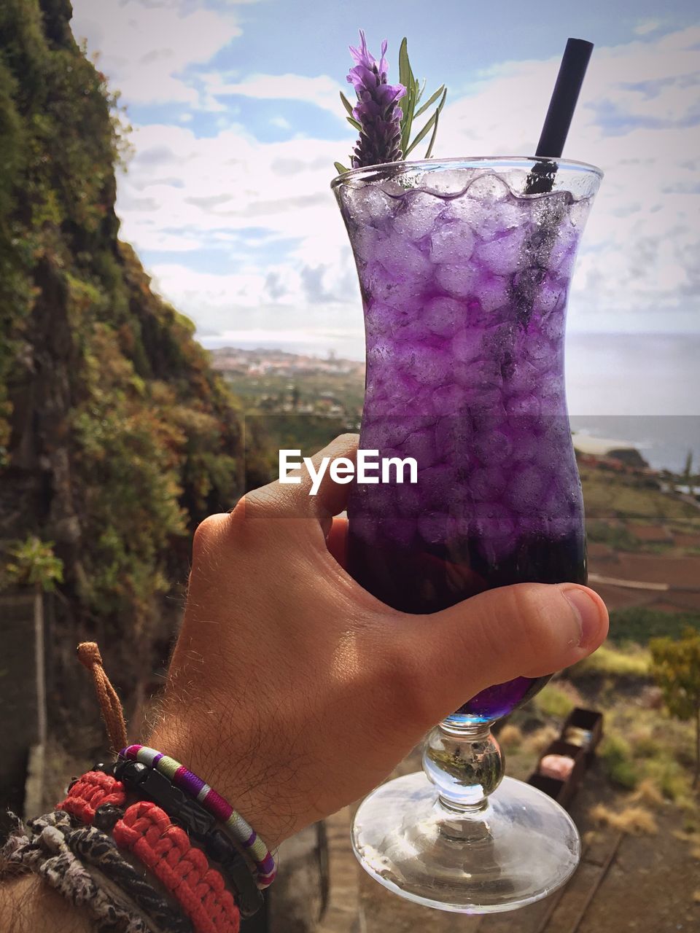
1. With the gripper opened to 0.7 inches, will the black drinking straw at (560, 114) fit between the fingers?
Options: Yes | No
Yes
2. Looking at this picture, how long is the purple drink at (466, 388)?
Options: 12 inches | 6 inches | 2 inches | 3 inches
6 inches
